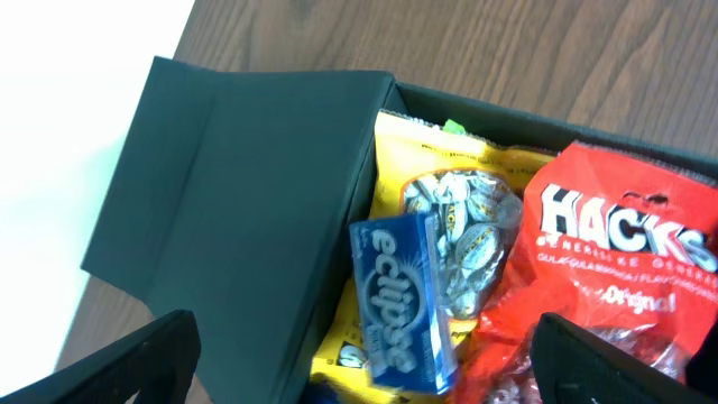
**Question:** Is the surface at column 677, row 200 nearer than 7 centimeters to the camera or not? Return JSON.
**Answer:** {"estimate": false}

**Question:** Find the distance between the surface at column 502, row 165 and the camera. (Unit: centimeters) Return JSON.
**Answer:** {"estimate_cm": 18.2}

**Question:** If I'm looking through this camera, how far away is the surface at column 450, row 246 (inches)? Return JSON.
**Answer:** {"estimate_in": 7.3}

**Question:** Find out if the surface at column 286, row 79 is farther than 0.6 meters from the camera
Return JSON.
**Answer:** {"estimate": false}

